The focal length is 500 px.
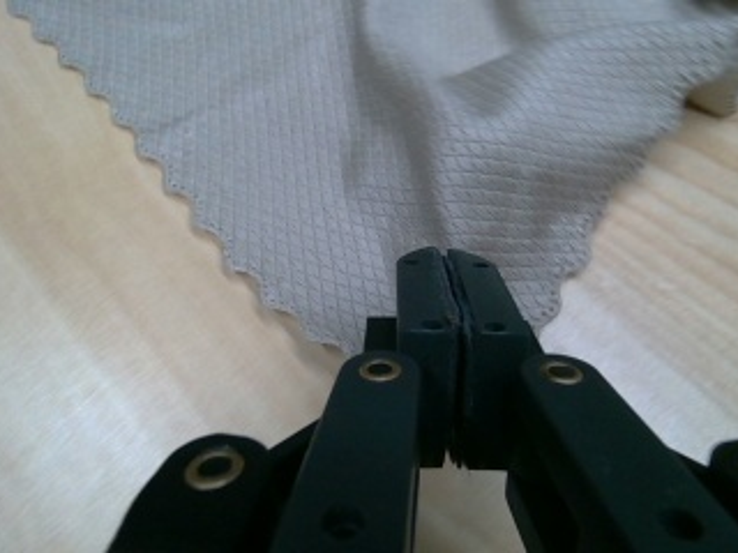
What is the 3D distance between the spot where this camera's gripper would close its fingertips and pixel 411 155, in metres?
0.04

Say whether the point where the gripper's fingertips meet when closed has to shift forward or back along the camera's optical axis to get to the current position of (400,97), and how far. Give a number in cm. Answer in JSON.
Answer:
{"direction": "forward", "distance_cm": 2.1}

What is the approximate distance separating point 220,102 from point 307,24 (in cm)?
3.7

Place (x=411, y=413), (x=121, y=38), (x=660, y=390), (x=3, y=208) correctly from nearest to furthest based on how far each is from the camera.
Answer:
(x=411, y=413) → (x=660, y=390) → (x=3, y=208) → (x=121, y=38)

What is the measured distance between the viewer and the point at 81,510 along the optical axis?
9.9 cm

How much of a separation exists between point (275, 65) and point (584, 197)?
0.300 feet

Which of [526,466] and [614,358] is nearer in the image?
[526,466]

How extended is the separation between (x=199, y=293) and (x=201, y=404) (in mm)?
25

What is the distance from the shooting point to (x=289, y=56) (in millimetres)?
143

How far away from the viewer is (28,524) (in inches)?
3.88

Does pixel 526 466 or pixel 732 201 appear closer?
pixel 526 466

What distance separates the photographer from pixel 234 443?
0.206ft

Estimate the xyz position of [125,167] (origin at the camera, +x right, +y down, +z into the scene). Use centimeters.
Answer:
(-6.1, -2.8, 13.0)

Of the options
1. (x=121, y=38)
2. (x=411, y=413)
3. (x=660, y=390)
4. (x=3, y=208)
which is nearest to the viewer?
(x=411, y=413)

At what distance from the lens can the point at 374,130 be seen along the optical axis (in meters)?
0.13

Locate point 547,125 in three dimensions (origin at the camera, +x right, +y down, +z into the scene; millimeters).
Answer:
(45, -38, 123)

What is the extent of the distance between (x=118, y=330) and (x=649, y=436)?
0.10 m

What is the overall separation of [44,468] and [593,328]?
0.12 m

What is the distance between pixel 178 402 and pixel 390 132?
82 mm

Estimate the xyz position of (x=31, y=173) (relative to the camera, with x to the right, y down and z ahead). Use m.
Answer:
(-0.084, -0.026, 0.130)

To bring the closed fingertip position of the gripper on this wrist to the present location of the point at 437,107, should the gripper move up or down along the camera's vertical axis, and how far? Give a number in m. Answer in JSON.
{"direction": "up", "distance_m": 0.047}

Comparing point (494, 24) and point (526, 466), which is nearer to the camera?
point (526, 466)

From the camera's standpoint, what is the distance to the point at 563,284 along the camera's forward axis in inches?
4.52

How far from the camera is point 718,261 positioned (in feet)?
0.39

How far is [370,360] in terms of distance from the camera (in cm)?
7.3

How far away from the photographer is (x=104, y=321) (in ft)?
0.38

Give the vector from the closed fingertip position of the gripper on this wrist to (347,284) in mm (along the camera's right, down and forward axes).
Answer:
(-21, -5, 2)
